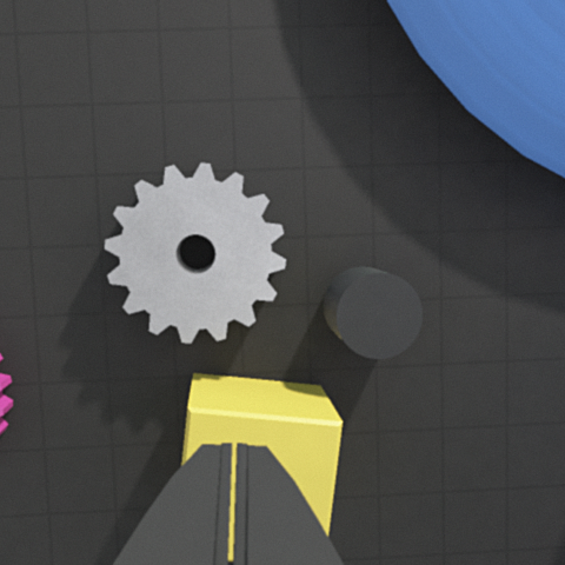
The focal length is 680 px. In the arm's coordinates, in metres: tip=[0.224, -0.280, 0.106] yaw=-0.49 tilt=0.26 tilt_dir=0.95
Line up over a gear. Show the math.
Gear: pixel (180, 285)
Spot straight below the gripper: (227, 350)
Error right in the picture ≈ -0.014 m
Error up in the picture ≈ 0.022 m
Picture right, in the arm's axes = (cos(yaw), sin(yaw)) = (cos(-0.49), sin(-0.49)) = (0.882, -0.471)
Picture up, in the arm's axes = (-sin(yaw), cos(yaw)) = (0.471, 0.882)
Move = error right · picture right + error up · picture up = -0.014 · (0.882, -0.471) + 0.022 · (0.471, 0.882) = (-0.002, 0.026) m
Target = tip + move = (0.224, -0.280) + (-0.002, 0.026) = (0.222, -0.254) m
Distance to move = √((-0.002)² + 0.026²) = 0.026 m
Already lined up (within 0.02 m)? 0.026 ≥ 0.02, so no
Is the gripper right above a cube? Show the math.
Cube: pixel (272, 424)
Spot straight below the gripper: (227, 350)
Error right in the picture ≈ 0.011 m
Error up in the picture ≈ -0.011 m
Picture right, in the arm's axes = (cos(yaw), sin(yaw)) = (cos(-0.49), sin(-0.49)) = (0.882, -0.471)
Picture up, in the arm's axes = (-sin(yaw), cos(yaw)) = (0.471, 0.882)
Move = error right · picture right + error up · picture up = 0.011 · (0.882, -0.471) + (-0.011) · (0.471, 0.882) = (0.005, -0.015) m
Target = tip + move = (0.224, -0.280) + (0.005, -0.015) = (0.229, -0.295) m
Distance to move = √(0.005² + (-0.015)²) = 0.016 m
Lined up (within 0.02 m)? 0.016 < 0.02, so yes
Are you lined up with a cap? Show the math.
Cap: pixel (373, 312)
Spot straight below the gripper: (227, 350)
Error right in the picture ≈ 0.039 m
Error up in the picture ≈ 0.016 m
Picture right, in the arm's axes = (cos(yaw), sin(yaw)) = (cos(-0.49), sin(-0.49)) = (0.882, -0.471)
Picture up, in the arm's axes = (-sin(yaw), cos(yaw)) = (0.471, 0.882)
Move = error right · picture right + error up · picture up = 0.039 · (0.882, -0.471) + 0.016 · (0.471, 0.882) = (0.042, -0.004) m
Target = tip + move = (0.224, -0.280) + (0.042, -0.004) = (0.266, -0.284) m
Distance to move = √(0.042² + (-0.004)²) = 0.042 m
Lined up (within 0.02 m)? 0.042 ≥ 0.02, so no
